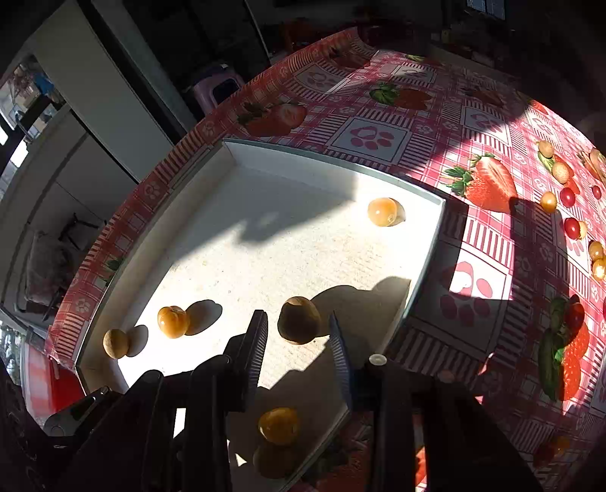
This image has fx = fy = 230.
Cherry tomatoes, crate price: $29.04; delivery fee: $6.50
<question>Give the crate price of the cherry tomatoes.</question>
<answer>$29.04</answer>
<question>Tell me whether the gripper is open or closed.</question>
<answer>The gripper is open.</answer>
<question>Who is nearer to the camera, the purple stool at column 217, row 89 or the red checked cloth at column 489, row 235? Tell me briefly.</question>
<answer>Should be the red checked cloth.</answer>
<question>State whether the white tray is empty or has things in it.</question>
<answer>Has things in it</answer>
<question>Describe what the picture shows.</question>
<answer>A gripper reaches over a white tray holding a few small round yellow and brown items, on a table with a red patterned cloth and more small round items to the right.</answer>
